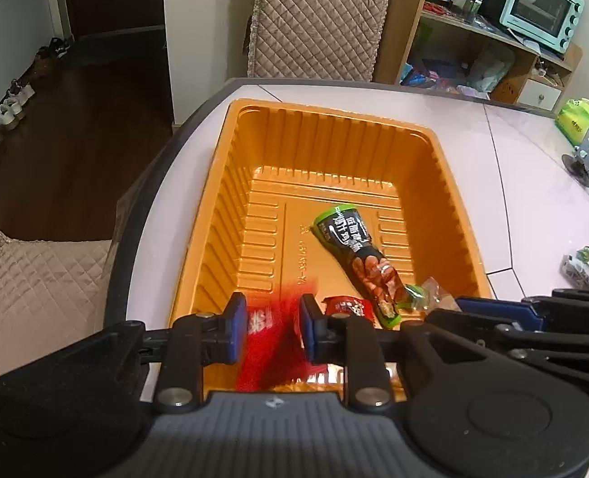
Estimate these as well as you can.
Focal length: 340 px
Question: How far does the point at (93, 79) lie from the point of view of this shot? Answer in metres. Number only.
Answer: 1.706

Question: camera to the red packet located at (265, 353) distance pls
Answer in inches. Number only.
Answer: 5.9

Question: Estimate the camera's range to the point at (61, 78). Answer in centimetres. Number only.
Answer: 170.9

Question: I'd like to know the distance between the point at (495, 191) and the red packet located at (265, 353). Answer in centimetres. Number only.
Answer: 39.5

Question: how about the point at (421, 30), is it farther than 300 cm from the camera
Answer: no

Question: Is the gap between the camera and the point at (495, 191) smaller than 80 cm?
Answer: yes

